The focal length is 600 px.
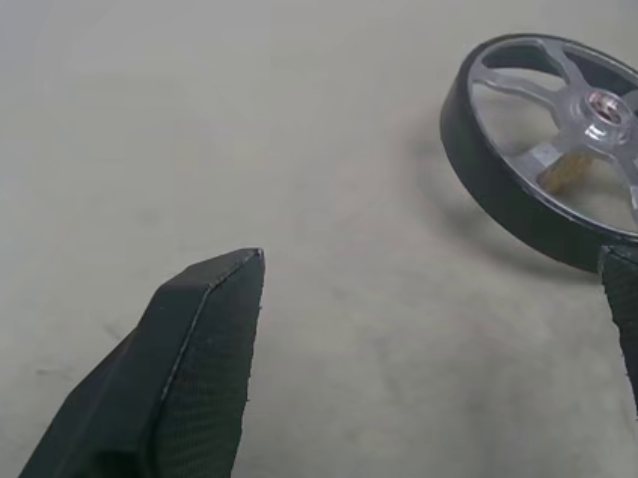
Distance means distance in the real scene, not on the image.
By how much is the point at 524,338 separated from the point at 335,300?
40mm

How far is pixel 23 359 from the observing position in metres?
0.122

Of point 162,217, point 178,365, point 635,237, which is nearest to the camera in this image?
point 178,365

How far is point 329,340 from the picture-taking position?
0.402 ft

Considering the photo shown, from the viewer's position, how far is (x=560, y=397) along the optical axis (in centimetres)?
11.1

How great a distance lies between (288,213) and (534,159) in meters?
0.060

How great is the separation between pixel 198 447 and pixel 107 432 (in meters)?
0.013

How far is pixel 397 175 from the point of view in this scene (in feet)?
0.506

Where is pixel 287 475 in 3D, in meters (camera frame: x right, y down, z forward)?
(-0.005, 0.040, 0.103)

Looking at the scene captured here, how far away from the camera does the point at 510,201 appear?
115mm

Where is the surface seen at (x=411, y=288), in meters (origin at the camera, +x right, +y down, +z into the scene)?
(0.021, 0.011, 0.131)

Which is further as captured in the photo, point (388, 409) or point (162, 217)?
point (162, 217)

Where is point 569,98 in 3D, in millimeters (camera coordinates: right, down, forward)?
(58, -32, 131)

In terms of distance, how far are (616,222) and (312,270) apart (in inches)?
2.87

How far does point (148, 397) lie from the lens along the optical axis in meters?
0.063

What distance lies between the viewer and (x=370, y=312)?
12.7cm

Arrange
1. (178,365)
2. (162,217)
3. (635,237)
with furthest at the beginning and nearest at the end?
(162,217) → (635,237) → (178,365)

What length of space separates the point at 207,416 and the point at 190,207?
0.083m

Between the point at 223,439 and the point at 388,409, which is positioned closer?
the point at 223,439

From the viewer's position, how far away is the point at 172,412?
0.064 m

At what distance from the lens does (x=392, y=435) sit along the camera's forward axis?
0.108m

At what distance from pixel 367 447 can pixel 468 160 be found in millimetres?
61
